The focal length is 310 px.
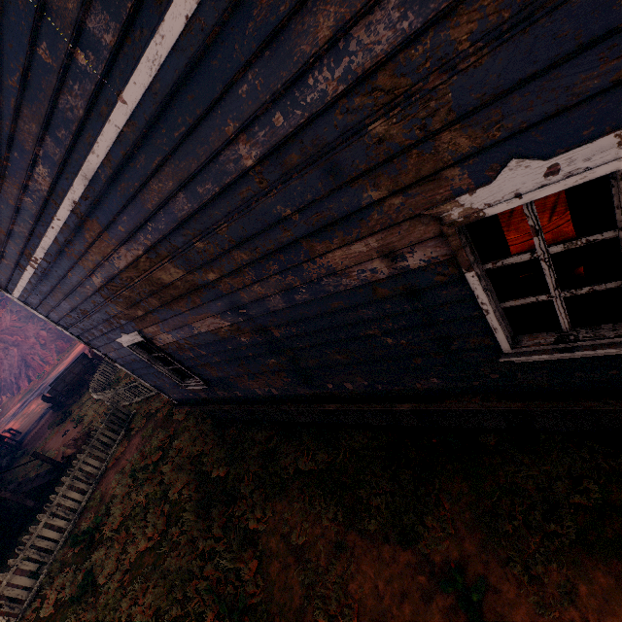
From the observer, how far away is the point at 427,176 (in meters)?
1.91

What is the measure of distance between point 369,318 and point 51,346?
52372 mm

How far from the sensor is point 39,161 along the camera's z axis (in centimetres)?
296

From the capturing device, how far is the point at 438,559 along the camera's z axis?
370cm

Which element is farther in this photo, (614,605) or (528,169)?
(614,605)

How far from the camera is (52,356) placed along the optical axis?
41000mm

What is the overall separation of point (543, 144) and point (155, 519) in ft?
29.4

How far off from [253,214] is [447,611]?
180 inches

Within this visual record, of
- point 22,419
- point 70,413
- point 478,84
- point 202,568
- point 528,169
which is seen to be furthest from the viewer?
point 22,419

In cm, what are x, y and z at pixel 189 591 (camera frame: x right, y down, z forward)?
(-206, 473, 524)

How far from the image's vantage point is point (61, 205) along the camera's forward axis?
131 inches

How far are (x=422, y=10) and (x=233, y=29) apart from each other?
3.20 ft

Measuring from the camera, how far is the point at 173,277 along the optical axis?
12.0 feet

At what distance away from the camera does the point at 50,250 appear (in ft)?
13.7

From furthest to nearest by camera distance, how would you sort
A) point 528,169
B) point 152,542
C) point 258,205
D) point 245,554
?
point 152,542, point 245,554, point 258,205, point 528,169

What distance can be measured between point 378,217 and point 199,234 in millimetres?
1733

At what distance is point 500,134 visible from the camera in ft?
5.35

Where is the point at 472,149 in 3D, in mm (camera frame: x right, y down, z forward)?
(895, -895, 1721)

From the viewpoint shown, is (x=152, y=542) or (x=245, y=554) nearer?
(x=245, y=554)

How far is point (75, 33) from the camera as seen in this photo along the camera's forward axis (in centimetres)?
195

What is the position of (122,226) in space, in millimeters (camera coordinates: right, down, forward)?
(-1981, -885, 3275)

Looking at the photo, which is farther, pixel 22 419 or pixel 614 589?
pixel 22 419

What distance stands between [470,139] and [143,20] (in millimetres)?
1979
